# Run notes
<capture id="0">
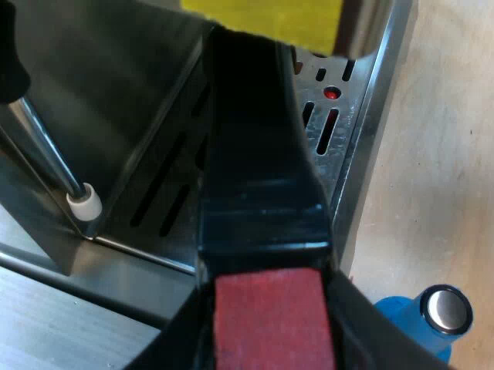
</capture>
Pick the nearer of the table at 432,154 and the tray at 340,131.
The nearer one is the tray.
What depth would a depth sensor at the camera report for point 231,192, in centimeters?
9.1 cm, roughly.
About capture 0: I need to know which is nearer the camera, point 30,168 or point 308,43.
Point 308,43 sits closer.
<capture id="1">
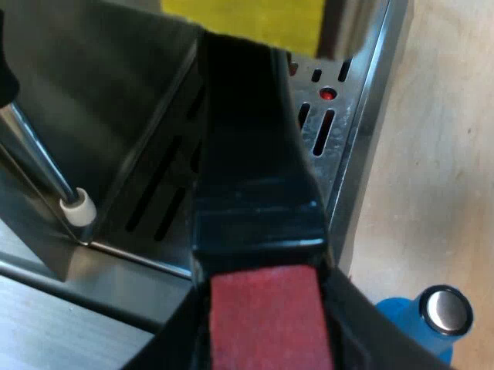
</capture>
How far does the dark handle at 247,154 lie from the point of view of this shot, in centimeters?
The depth is 9.8 cm.
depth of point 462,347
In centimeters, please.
Roughly 26.8 cm from the viewpoint.
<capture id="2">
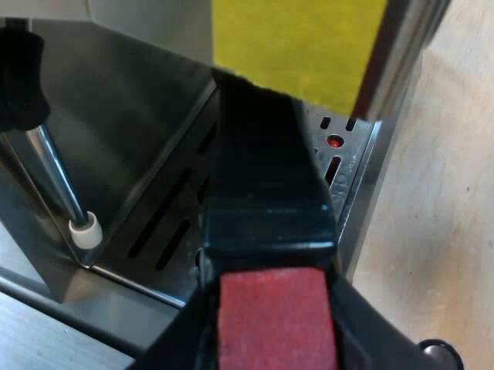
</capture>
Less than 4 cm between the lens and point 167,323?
Nope.
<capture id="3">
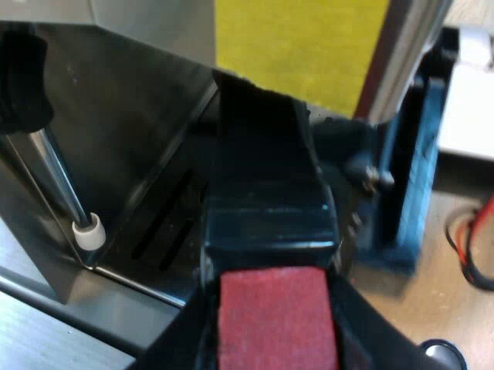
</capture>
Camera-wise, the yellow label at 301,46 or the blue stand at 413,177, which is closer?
The yellow label, by the look of it.
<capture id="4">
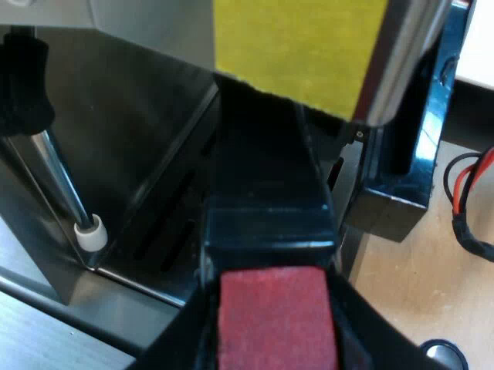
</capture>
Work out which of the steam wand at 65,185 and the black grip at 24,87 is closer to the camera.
The black grip is in front.
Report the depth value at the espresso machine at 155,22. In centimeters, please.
About 8.1 cm from the camera.
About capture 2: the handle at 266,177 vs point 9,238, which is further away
My answer is point 9,238.
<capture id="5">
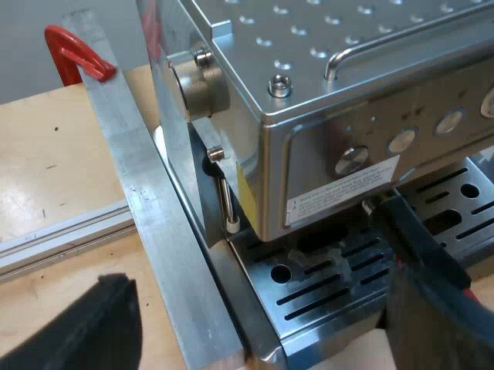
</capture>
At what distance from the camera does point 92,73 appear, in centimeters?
About 59.7 cm.
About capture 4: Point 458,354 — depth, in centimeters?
Roughly 21.5 cm from the viewpoint.
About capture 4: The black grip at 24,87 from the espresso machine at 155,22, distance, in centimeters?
Roughly 7.4 cm.
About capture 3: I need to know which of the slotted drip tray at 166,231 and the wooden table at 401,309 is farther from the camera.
It's the wooden table.
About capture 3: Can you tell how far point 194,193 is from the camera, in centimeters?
Depth: 27.3 cm.
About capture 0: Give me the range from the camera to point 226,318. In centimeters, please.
Maybe 7.9 cm.
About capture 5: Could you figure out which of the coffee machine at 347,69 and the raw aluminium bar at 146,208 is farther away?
Farther: the raw aluminium bar
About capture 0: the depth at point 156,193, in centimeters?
25.3 cm.
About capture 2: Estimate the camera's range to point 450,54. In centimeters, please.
It's roughly 46.3 cm from the lens.
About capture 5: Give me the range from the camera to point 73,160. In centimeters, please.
Looks like 57.5 cm.
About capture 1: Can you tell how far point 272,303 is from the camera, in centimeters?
About 8.2 cm from the camera.
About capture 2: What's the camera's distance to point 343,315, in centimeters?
Its depth is about 8.8 cm.
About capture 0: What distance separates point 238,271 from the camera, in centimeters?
The camera is 8.4 cm from point 238,271.
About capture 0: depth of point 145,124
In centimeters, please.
Roughly 26.8 cm from the viewpoint.
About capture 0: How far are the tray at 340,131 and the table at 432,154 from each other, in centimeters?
The distance is about 10.1 cm.
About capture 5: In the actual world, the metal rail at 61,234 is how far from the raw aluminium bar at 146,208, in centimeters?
Roughly 9.8 cm.
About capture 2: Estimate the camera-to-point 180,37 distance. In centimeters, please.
Roughly 8.2 cm from the viewpoint.
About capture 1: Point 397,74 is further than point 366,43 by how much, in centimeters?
6.4 cm behind.
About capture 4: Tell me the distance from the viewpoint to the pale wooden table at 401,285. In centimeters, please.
That's 30.8 cm.
